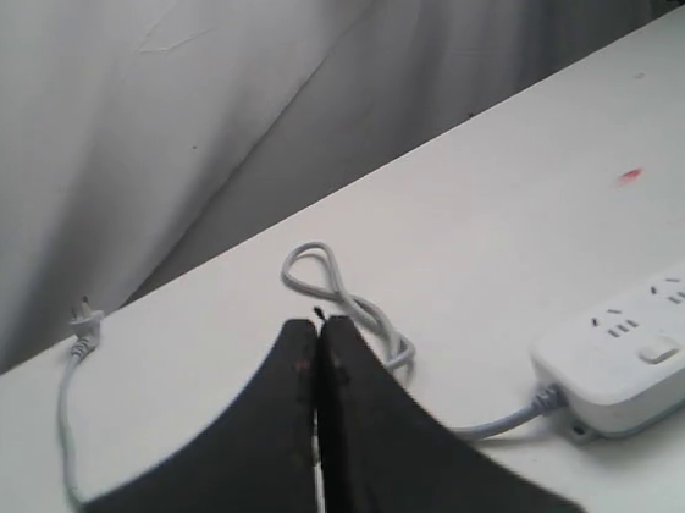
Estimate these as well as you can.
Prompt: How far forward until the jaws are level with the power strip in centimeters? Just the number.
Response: 16.1

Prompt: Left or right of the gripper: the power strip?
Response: right

